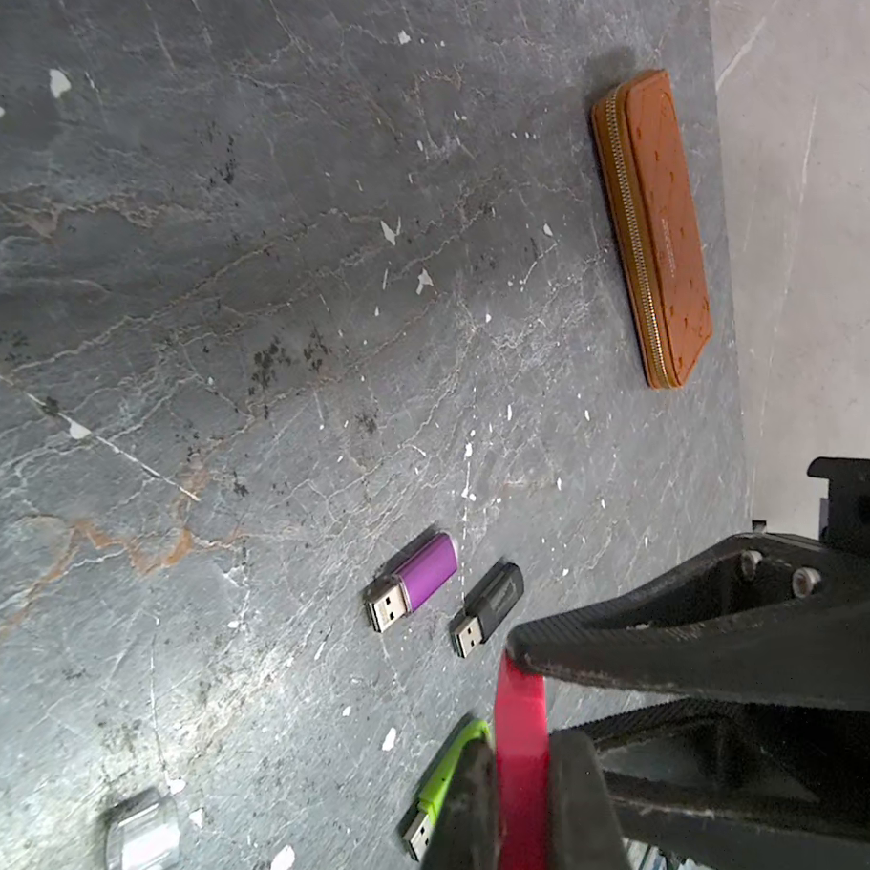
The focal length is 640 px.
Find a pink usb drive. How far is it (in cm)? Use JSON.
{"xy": [397, 596], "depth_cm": 24.1}
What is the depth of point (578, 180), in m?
0.384
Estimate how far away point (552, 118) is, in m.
0.358
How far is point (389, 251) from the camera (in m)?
0.248
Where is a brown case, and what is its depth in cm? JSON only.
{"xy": [633, 118], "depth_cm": 39.0}
